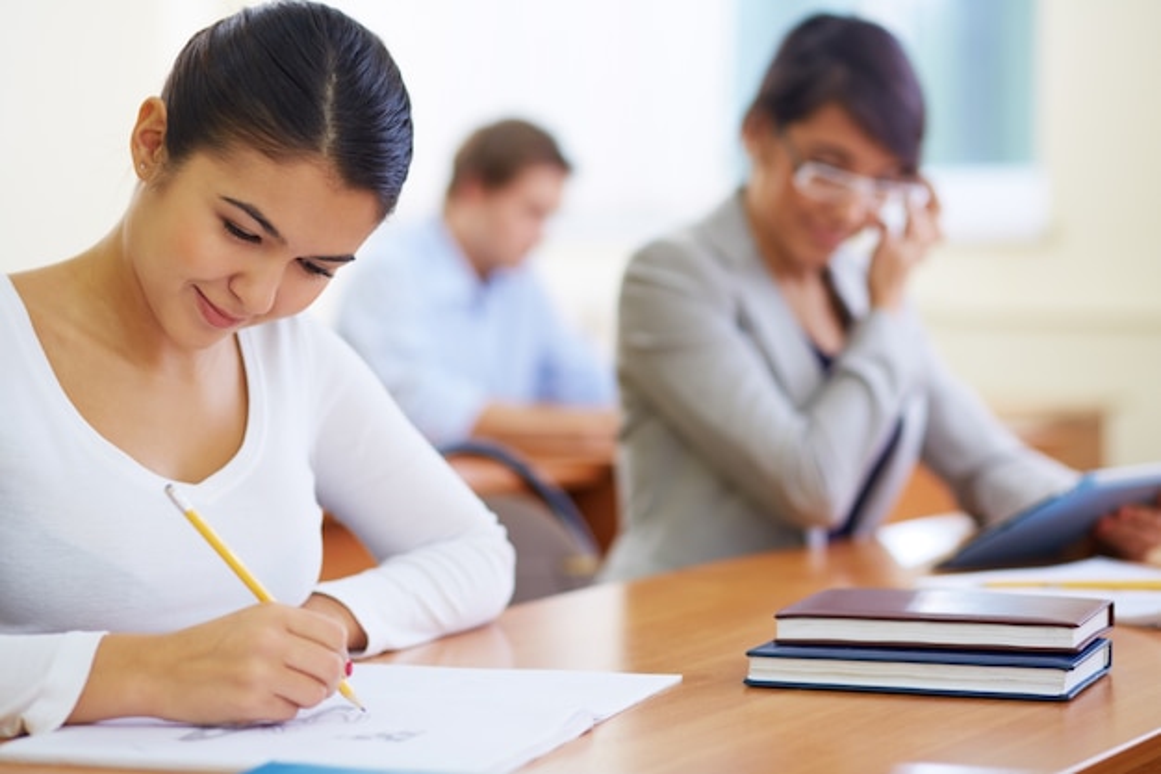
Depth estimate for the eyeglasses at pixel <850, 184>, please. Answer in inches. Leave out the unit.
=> 101.0
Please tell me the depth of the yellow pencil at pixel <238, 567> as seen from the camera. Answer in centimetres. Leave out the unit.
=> 175.6
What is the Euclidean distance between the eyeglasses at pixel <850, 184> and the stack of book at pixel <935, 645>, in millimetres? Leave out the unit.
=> 831
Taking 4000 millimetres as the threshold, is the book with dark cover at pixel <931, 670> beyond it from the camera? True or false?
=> False
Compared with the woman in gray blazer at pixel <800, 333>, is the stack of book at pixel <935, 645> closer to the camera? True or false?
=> True
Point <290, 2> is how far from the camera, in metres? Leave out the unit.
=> 1.856
